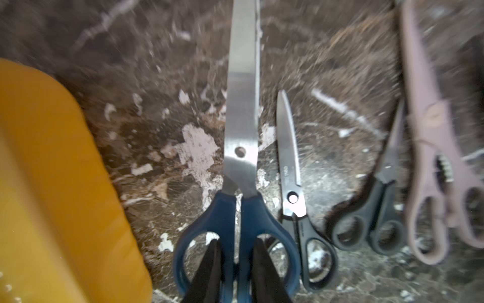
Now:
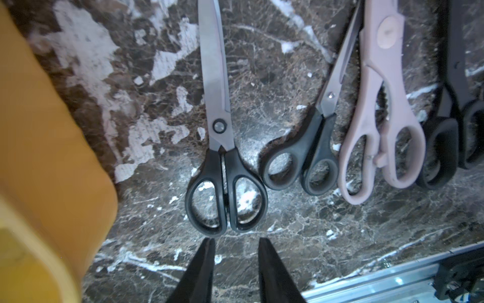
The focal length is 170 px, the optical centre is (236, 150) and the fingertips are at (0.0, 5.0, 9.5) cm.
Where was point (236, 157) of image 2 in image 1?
[307, 222]
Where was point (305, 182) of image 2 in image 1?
[373, 242]
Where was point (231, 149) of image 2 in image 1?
[303, 215]
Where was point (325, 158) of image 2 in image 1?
[390, 219]
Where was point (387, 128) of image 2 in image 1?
[451, 190]
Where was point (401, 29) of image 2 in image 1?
[446, 111]
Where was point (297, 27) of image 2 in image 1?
[351, 118]
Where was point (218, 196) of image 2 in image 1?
[292, 257]
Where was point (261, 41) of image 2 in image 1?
[323, 131]
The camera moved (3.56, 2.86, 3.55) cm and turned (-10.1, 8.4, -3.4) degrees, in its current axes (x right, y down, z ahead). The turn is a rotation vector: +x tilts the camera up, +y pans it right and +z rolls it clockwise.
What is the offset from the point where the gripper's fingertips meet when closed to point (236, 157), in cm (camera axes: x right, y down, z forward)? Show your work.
In image 1: (307, 222)
Lens distortion: small
Without the rotation = (307, 222) rotated by (10.1, -8.4, 3.4) degrees = (273, 189)
Shift in x = 273 − 236 = 37 px
Pixels from centre = 273 − 236 = 37 px
Depth = (focal length × move right − pixels from centre × move ahead) ÷ shift = (170 × 3.56 − 37 × 3.55) ÷ 37 = (605.2 − 131.35) ÷ 37 = 473.85 ÷ 37 = 12.8 cm
Right of the camera = (x − centre x) × depth ÷ focal length = (236 − 236) × 12.8 ÷ 170 = 0.0 cm
Down from the camera = (y − centre y) × depth ÷ focal length = (157 − 150) × 12.8 ÷ 170 = 0.5 cm
Offset = (right, down, depth) − fingertips = (0.0, 0.5, 12.8) − (0.0, 5.0, 9.5) = (0.0, -4.5, 3.3) cm
Would the fingertips close on that exact spot? no
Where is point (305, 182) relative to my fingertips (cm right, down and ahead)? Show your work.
In image 1: (373, 242)
Lens distortion: small, but non-square pixels can throw off triangulation
Depth ≈ 14.0 cm
Right of the camera = (x − centre x) × depth ÷ focal length = (305 − 236) × 14.0 ÷ 170 = 5.7 cm
Down from the camera = (y − centre y) × depth ÷ focal length = (182 − 150) × 14.0 ÷ 170 = 2.6 cm
Offset = (right, down, depth) − fingertips = (5.7, 2.6, 14.0) − (0.0, 5.0, 9.5) = (5.7, -2.4, 4.5) cm
Would the fingertips close on that exact spot? no
